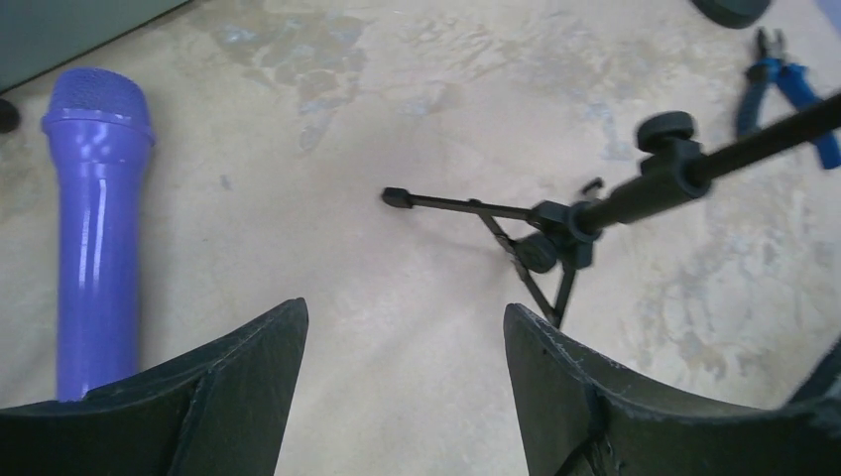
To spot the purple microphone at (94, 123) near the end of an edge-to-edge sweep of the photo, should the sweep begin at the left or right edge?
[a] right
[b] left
a
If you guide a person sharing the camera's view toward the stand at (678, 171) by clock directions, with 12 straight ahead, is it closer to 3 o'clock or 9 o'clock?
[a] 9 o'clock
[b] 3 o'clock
b
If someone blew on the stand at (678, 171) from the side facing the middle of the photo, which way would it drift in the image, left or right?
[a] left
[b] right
b
